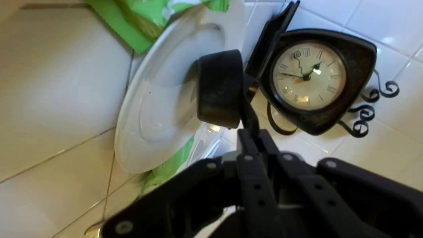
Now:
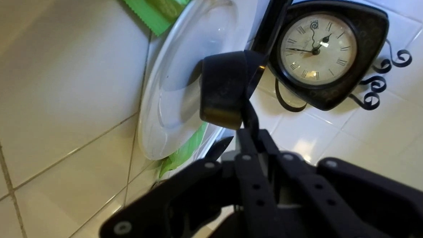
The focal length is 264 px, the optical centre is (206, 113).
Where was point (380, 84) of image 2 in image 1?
[369, 113]
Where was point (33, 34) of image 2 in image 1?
[9, 45]
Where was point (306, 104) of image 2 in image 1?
[297, 129]
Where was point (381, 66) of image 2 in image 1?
[370, 96]
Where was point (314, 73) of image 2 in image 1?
[305, 99]
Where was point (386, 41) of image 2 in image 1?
[375, 72]
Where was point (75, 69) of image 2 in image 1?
[52, 80]
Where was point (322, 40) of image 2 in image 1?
[313, 67]
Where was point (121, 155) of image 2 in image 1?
[100, 166]
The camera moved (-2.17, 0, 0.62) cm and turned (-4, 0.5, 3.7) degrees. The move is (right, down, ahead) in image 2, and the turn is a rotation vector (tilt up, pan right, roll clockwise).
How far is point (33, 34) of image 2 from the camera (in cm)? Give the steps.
Same point in image 1: (9, 45)
Lens distortion: small
Corrected for the turn = (9, 45) rotated by (4, -0.5, -3.7) degrees = (-3, 38)
Parallax in x = -3 − 33 = -36 px
Pixels from centre = -3 − 206 = -209 px
Depth = (focal length × move right − pixels from centre × move ahead) / parallax = (264 × (-2.17) − (-209) × 0.62) / (-36) = (-572.88 − (-129.58)) / (-36) = -443.3 / (-36) = 12.3 cm
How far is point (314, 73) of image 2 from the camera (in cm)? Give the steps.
Same point in image 1: (305, 99)
Lens distortion: small
Corrected for the turn = (305, 99) rotated by (4, -0.5, -3.7) degrees = (301, 74)
Parallax in x = 301 − 314 = -13 px
Pixels from centre = 301 − 206 = 95 px
Depth = (focal length × move right − pixels from centre × move ahead) / parallax = (264 × (-2.17) − 95 × 0.62) / (-13) = (-572.88 − 58.9) / (-13) = -631.78 / (-13) = 48.6 cm
